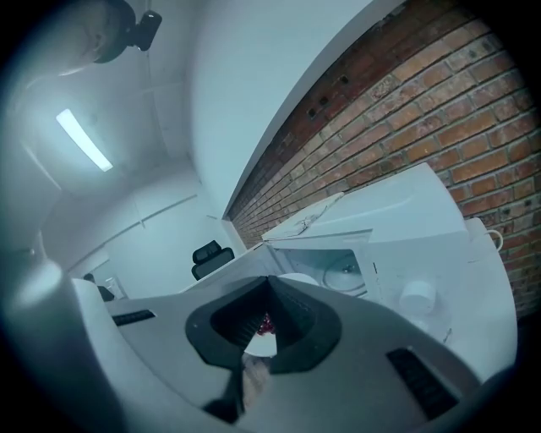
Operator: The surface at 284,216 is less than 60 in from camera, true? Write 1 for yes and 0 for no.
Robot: 1
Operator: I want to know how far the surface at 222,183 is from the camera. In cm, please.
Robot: 141.0 cm
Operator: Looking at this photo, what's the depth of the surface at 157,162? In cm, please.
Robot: 218.3 cm
